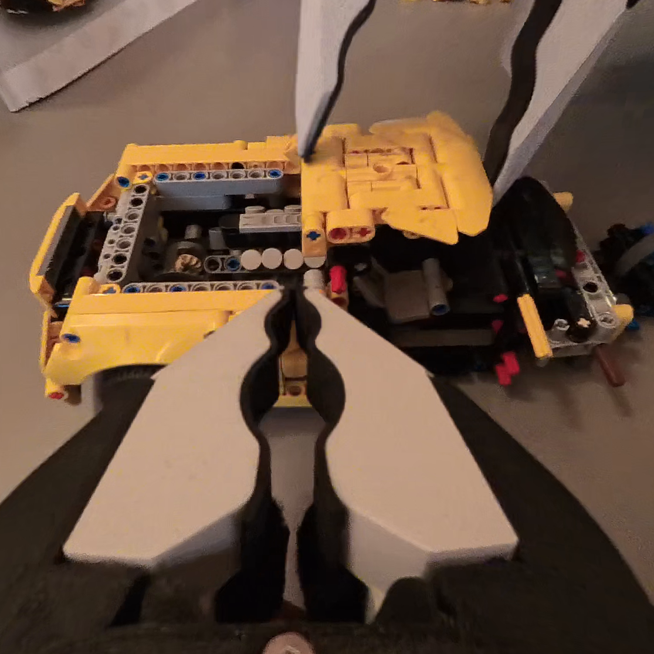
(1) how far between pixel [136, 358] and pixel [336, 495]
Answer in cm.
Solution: Around 10.2 centimeters.
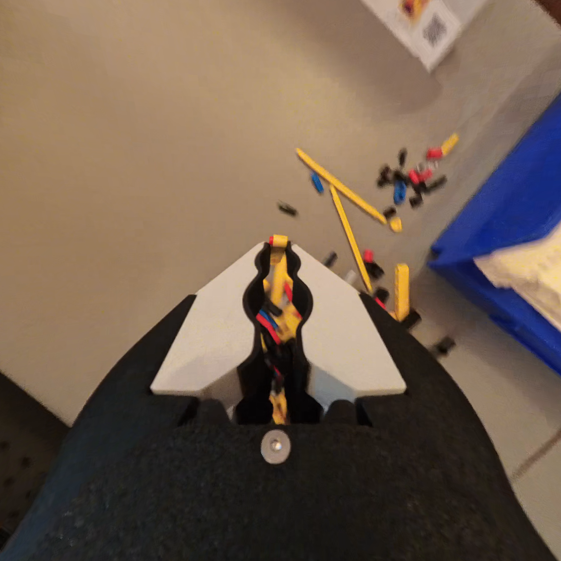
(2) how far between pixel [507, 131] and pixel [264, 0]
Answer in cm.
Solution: Around 20.8 centimeters.
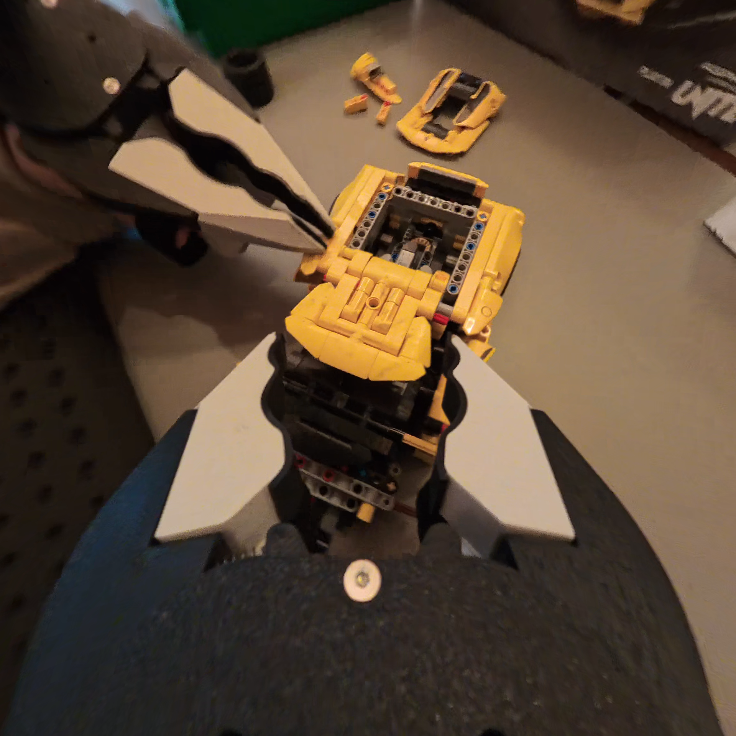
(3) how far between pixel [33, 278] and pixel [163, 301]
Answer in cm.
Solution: Around 7.5 centimeters.
